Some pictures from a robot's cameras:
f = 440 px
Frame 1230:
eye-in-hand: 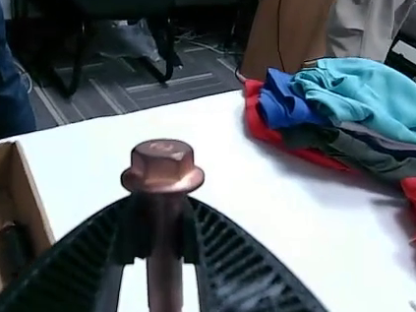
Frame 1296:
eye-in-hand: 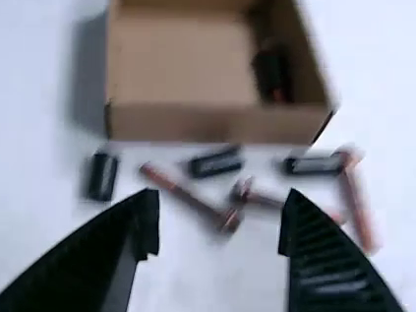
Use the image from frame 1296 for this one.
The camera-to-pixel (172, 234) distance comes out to 0.28 metres.
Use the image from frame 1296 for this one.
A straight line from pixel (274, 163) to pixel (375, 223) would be 0.08 metres long.
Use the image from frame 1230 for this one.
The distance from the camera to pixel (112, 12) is 1.61 metres.
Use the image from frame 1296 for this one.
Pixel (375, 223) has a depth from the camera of 0.31 metres.
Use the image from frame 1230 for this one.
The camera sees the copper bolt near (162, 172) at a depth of 0.12 metres.
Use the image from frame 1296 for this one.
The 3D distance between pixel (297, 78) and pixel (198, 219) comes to 0.14 metres.
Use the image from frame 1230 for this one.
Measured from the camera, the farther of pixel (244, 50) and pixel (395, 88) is pixel (244, 50).
